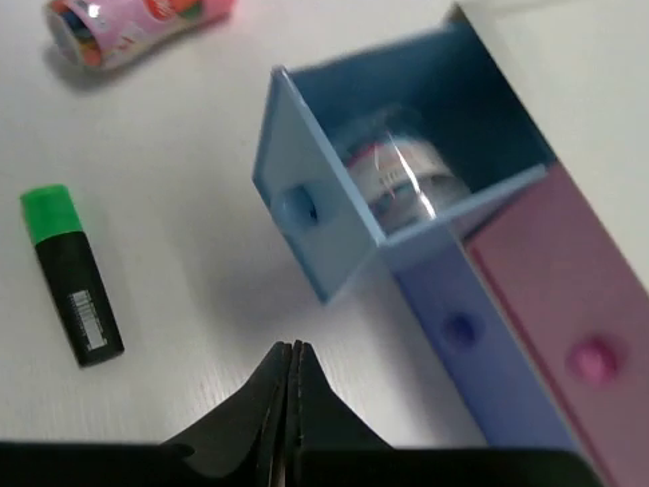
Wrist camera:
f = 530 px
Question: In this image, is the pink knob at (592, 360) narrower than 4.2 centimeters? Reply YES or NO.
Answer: YES

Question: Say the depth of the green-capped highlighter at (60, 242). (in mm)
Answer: 286 millimeters

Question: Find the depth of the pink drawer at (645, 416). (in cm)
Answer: 20.4 centimeters

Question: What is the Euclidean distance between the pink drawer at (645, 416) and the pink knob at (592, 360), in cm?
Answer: 2.9 centimeters

